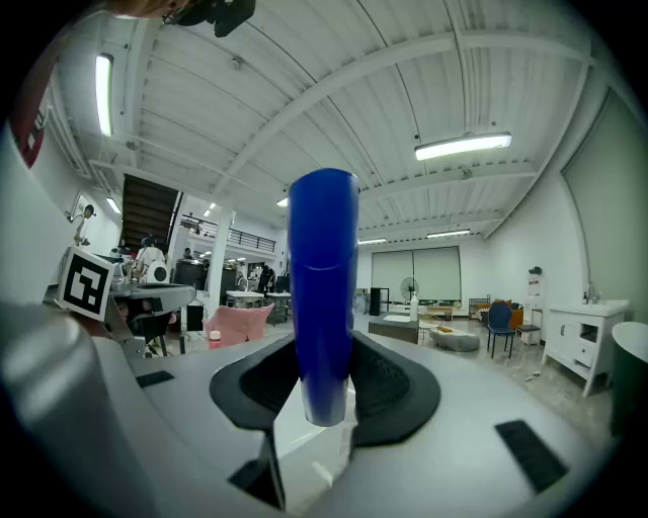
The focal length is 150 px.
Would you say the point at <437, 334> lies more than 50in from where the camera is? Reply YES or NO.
YES
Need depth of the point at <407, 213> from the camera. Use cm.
Approximately 347cm
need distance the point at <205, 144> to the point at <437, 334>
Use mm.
Approximately 4801mm
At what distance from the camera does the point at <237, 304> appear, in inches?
Approximately 126in
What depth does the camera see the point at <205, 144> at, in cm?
Approximately 157cm
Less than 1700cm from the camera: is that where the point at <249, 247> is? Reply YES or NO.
YES
